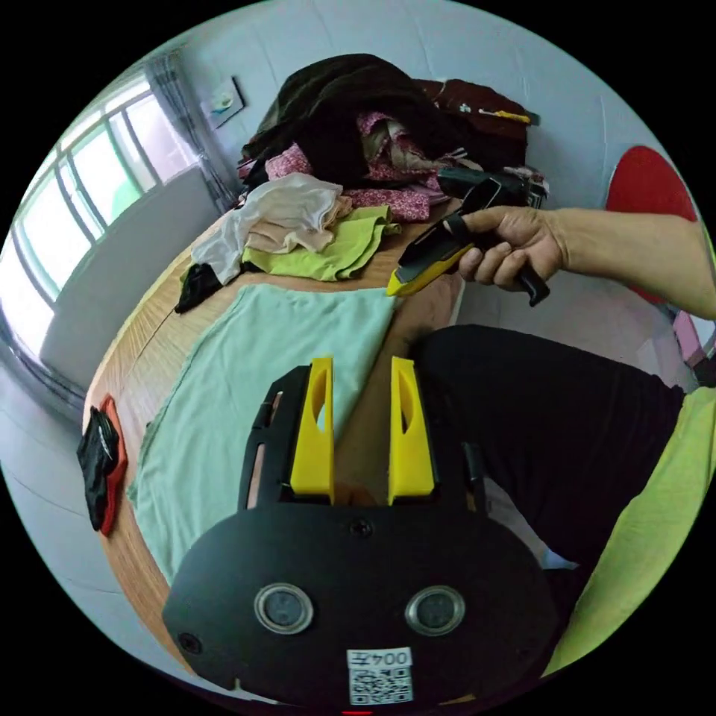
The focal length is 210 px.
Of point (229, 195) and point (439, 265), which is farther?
point (229, 195)

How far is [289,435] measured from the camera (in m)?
0.076

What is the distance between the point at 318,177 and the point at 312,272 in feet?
0.937

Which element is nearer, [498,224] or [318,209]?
[498,224]

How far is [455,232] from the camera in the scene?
156mm

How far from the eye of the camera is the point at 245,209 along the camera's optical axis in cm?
34.3

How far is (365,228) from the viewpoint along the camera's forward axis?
315 mm

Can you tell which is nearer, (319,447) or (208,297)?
(319,447)

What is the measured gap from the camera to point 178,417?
242 millimetres

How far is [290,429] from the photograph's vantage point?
0.255 feet

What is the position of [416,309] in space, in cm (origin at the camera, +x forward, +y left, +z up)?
(26.8, -7.5, 7.5)

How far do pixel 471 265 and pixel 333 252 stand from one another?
24.1 cm

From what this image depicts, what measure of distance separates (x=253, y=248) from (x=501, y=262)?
47.7 cm

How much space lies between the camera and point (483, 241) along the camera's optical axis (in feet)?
0.529

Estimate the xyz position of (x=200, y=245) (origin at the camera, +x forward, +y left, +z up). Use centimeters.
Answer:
(43.6, 45.4, 33.9)

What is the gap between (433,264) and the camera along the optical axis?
176 mm

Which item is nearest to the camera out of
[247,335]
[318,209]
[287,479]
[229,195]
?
[287,479]

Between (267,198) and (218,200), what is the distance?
78.55 inches

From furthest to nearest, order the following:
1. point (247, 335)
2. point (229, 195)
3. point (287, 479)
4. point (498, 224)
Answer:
point (229, 195) > point (247, 335) > point (498, 224) > point (287, 479)

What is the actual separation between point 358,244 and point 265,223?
0.837 ft

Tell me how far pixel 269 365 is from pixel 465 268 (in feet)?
0.772

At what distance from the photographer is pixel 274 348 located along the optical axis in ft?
0.810

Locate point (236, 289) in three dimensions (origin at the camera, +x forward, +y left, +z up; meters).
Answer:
(0.396, 0.269, 0.166)
